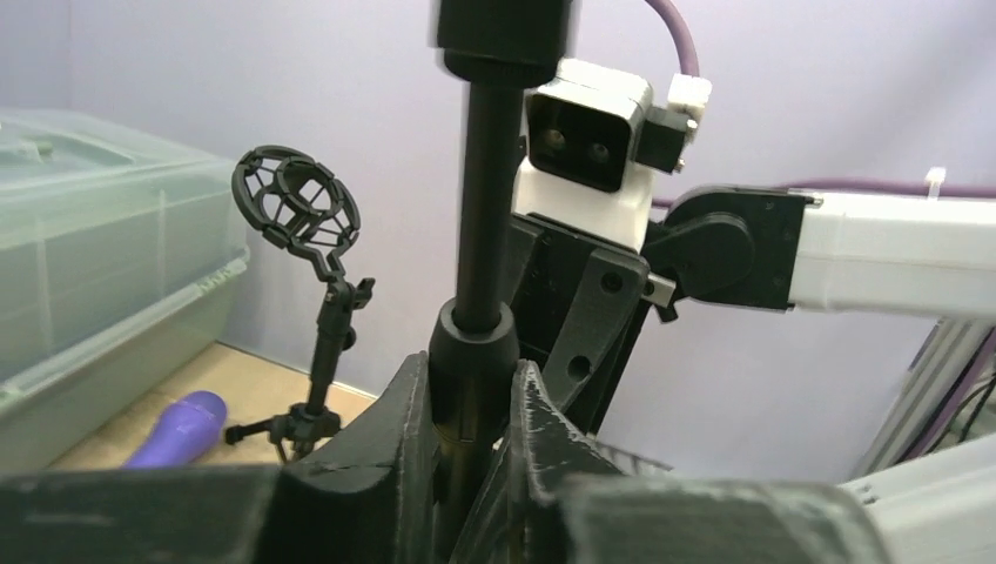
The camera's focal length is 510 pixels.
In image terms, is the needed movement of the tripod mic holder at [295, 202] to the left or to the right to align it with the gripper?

right

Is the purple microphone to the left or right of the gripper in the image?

left

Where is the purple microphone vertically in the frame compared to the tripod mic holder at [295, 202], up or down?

down

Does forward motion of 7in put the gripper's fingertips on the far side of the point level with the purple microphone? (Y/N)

Y

